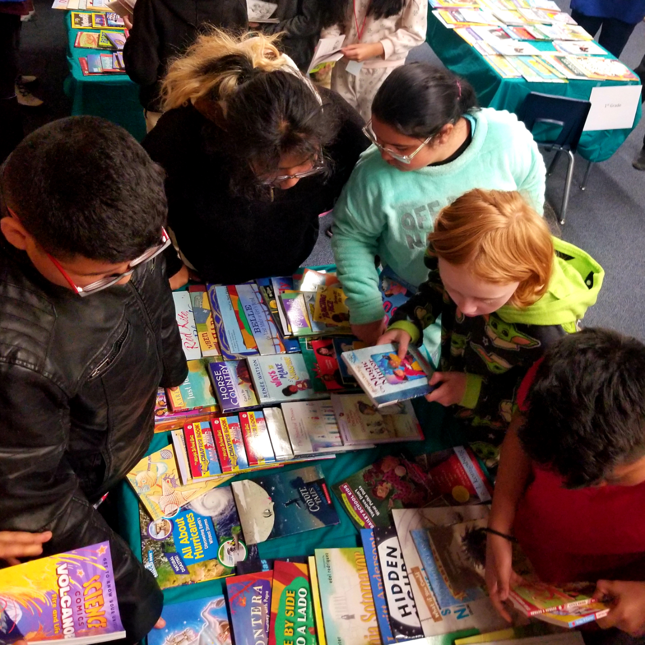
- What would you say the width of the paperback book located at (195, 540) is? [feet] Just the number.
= 0.6
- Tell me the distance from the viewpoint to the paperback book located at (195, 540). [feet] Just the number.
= 5.0
